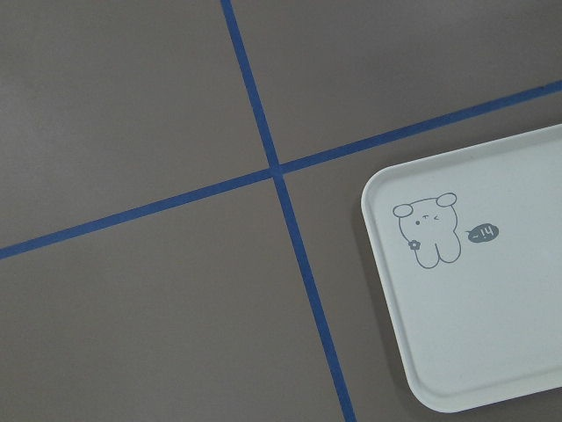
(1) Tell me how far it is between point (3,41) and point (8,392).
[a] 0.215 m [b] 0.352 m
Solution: [b]
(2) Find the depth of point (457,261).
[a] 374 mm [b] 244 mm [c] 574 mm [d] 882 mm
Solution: [a]
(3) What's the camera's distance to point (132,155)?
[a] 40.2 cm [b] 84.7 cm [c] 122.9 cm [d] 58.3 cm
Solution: [a]
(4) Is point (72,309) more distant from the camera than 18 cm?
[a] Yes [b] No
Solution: [a]
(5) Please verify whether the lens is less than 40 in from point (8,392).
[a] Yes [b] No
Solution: [a]
